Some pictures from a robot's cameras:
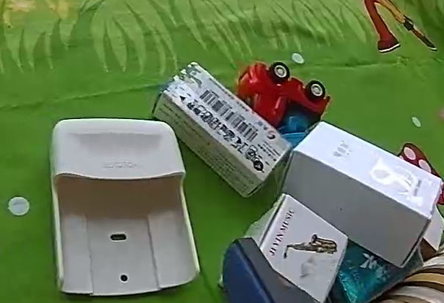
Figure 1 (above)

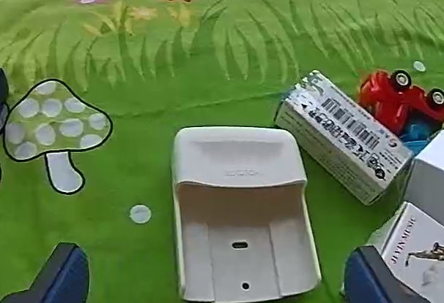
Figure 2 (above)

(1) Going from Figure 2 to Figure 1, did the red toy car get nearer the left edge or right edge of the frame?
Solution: left edge
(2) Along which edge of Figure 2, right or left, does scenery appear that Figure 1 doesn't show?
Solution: left
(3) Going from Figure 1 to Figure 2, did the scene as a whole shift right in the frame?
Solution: yes
